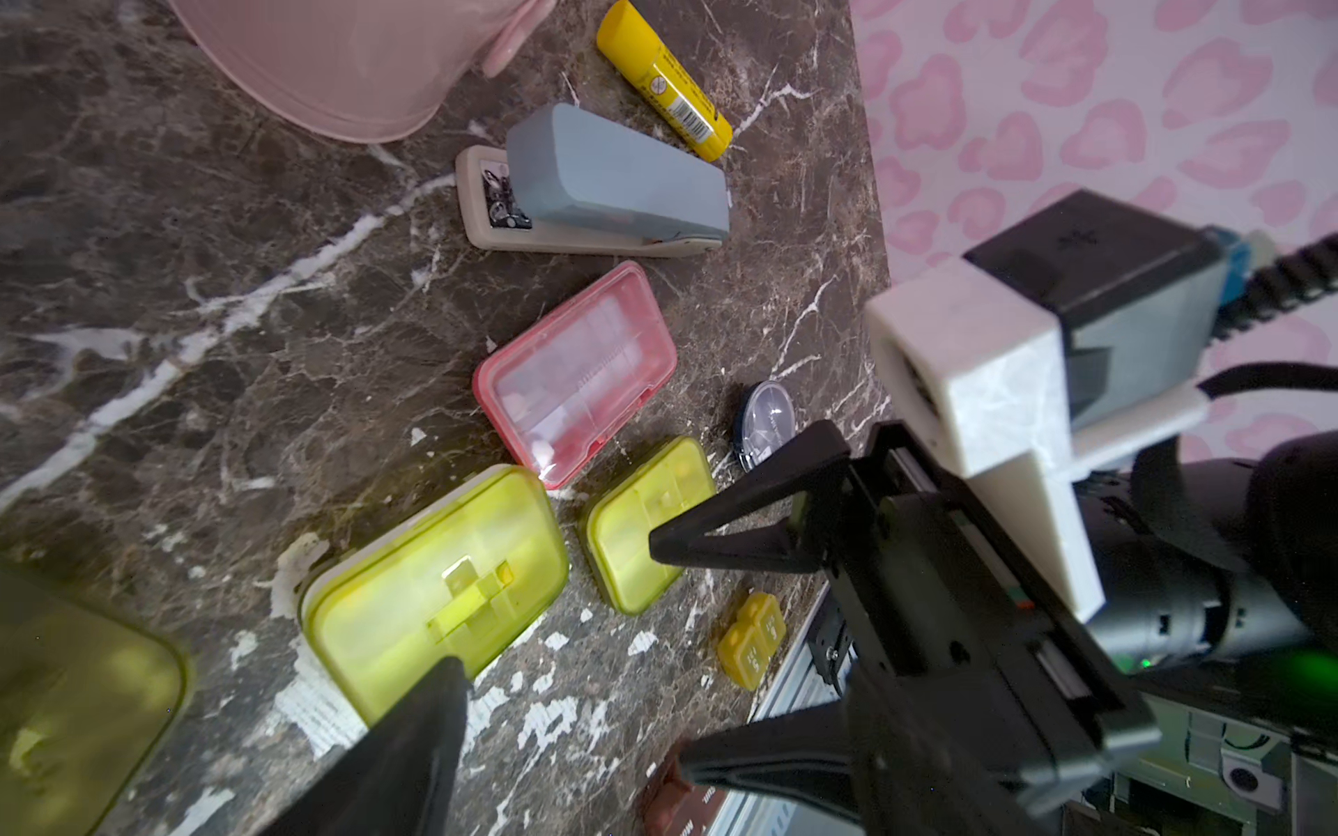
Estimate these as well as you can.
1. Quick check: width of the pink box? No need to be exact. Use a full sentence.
The physical width of the pink box comes out to 67 mm.
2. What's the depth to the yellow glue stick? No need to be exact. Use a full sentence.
From the viewpoint of this photo, the yellow glue stick is 266 mm away.
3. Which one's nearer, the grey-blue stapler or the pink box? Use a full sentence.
Between the grey-blue stapler and the pink box, the one more in the foreground is the grey-blue stapler.
